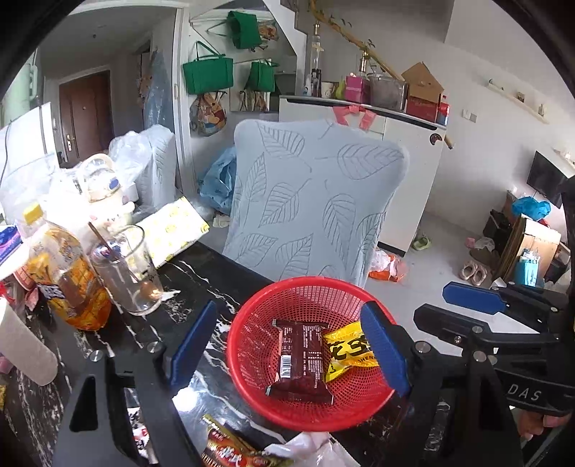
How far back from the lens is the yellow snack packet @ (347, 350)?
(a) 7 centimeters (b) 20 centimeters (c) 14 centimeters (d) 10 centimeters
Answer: b
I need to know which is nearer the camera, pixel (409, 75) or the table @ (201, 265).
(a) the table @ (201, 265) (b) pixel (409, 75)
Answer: a
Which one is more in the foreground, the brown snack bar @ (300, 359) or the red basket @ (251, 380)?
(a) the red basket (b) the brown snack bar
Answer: a
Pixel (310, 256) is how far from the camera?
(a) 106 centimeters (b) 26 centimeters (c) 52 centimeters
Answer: c
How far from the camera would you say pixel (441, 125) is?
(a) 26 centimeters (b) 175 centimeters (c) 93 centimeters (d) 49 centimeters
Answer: c
